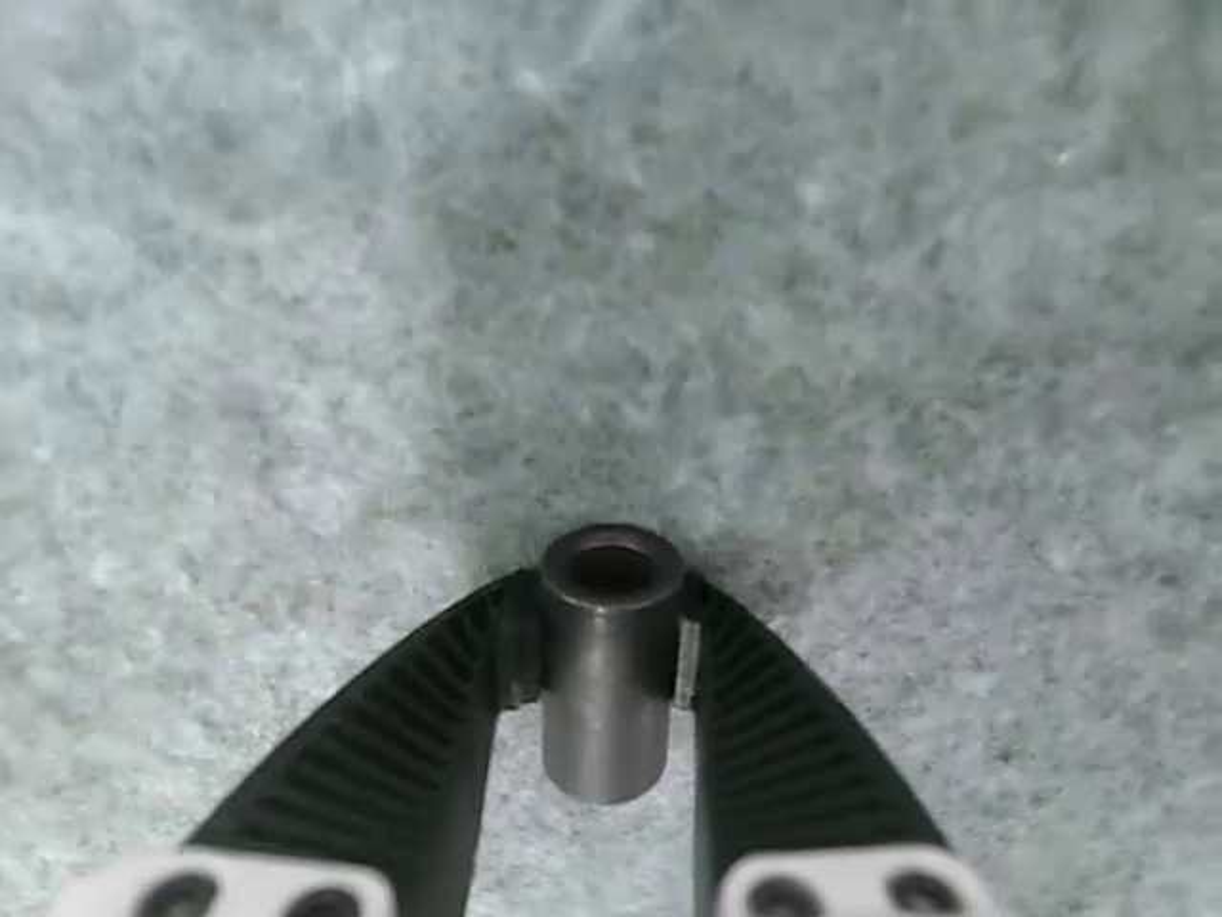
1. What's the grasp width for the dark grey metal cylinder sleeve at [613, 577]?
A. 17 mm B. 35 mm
A
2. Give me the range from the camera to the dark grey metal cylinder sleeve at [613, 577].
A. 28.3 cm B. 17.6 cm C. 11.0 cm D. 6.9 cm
C
